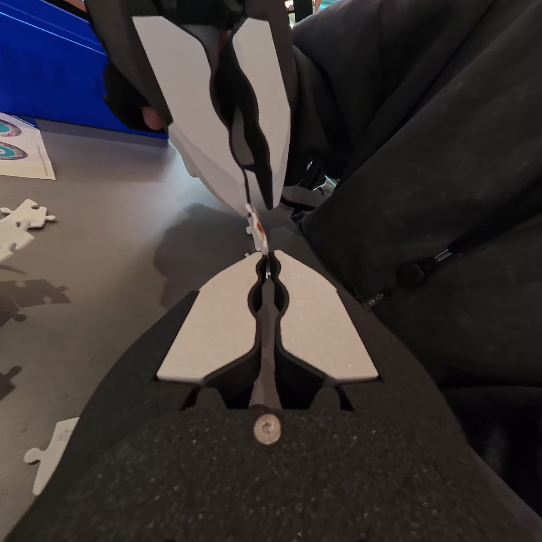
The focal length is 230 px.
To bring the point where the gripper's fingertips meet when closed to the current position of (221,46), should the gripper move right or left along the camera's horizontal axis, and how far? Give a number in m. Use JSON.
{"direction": "left", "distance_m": 0.026}

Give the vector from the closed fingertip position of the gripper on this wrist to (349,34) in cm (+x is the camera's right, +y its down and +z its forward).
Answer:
(9.4, -27.1, 12.6)

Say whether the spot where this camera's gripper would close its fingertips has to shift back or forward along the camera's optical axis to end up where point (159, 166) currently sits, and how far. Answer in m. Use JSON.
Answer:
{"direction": "forward", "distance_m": 0.231}

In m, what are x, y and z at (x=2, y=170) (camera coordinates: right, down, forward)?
(-0.265, -0.099, 0.224)

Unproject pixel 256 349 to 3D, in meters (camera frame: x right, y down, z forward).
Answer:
(-0.005, 0.024, 0.071)

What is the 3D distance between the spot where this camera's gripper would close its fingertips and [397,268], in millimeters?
220

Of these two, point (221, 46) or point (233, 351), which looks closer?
point (233, 351)

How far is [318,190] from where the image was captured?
63.5 centimetres

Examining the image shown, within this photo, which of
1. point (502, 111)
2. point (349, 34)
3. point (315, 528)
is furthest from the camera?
point (349, 34)

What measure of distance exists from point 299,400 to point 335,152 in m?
0.356

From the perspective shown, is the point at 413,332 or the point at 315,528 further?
the point at 413,332

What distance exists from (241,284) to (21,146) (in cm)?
35.0

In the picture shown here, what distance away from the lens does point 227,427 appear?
0.049m

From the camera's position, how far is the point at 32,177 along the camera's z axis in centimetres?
23.6

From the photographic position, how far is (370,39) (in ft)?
0.866

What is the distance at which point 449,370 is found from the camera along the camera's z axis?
259mm

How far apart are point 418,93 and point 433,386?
34.2cm

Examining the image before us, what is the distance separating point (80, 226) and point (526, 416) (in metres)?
0.441

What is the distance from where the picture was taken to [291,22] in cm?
214.5

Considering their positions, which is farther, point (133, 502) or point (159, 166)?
point (159, 166)

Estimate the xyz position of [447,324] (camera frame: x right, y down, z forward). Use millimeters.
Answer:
(192, 58, 249)

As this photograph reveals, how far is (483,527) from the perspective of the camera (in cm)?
3.8

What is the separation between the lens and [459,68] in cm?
23.5

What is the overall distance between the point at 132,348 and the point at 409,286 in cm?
29.9

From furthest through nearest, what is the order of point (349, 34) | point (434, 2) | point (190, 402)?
1. point (349, 34)
2. point (434, 2)
3. point (190, 402)

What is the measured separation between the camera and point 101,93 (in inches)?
13.26
